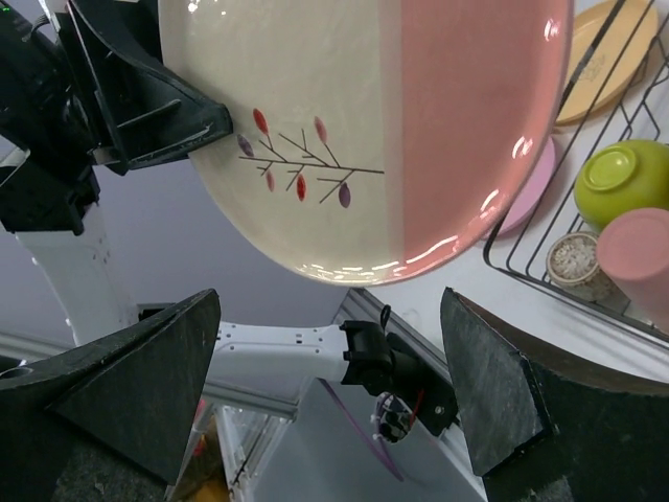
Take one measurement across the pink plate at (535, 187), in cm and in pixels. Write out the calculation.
Real span ≈ 12.8 cm
Edge pixels: (510, 230), (554, 150)
Span in the image = √((554 - 510)² + (230 - 150)²) = 91 px
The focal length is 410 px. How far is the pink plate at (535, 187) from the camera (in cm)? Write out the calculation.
Distance = focal length · real span / span in the image = 410 · 12.8 / 91 = 57.7 cm
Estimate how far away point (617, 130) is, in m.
0.52
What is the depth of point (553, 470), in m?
0.07
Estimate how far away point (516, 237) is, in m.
0.59
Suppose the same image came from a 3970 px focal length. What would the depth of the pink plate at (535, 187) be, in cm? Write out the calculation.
Distance = focal length · real span / span in the image = 3970 · 12.8 / 91 = 558.4 cm
